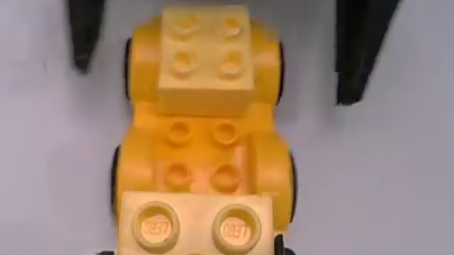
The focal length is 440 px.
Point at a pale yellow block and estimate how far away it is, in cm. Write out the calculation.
Position in the image: (206, 66)
Edges: (205, 7), (205, 115)
Size in pixels = 115 - 7 = 108 px
Actual size ≈ 3.9 cm
Distance from the camera = focal length * actual size / size in pixels = 440 * 3.9 / 108 = 15.9 cm
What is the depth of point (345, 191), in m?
0.166
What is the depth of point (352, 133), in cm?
17.8
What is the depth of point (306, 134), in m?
0.178
